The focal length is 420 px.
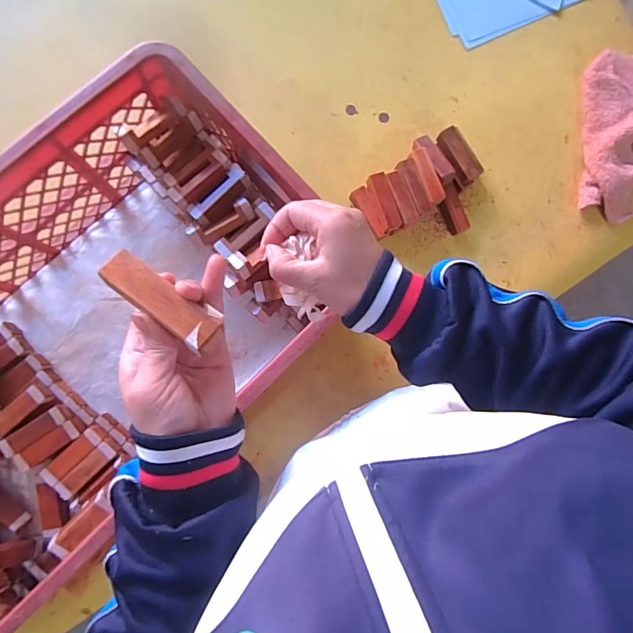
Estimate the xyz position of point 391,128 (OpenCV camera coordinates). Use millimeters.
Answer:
(110, -277, 627)

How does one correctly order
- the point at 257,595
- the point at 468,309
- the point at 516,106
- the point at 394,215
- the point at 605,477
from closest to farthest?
the point at 605,477 → the point at 257,595 → the point at 468,309 → the point at 394,215 → the point at 516,106

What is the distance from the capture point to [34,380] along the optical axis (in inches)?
20.58

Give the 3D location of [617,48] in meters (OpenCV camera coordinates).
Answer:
(0.470, -0.418, 0.660)

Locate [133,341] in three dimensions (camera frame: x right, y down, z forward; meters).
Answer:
(-0.121, 0.017, 0.282)

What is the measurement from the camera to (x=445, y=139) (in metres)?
0.589

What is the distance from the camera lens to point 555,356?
286 millimetres

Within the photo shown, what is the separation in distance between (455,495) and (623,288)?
1400mm

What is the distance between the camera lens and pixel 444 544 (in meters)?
0.201

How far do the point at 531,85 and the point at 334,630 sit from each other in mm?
744

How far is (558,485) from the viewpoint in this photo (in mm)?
187

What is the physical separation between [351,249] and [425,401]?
20.5 centimetres

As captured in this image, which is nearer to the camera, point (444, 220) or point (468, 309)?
point (468, 309)

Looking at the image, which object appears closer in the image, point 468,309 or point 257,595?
point 257,595

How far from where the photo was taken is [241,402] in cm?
40.2

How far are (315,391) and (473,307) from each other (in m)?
0.339

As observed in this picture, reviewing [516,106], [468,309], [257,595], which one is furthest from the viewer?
[516,106]

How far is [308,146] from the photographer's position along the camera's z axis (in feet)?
2.030

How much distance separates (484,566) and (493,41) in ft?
2.393

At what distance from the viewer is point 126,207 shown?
577mm

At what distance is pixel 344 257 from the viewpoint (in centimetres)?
28.7

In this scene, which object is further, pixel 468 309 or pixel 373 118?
pixel 373 118

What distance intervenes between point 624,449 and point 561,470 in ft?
0.093
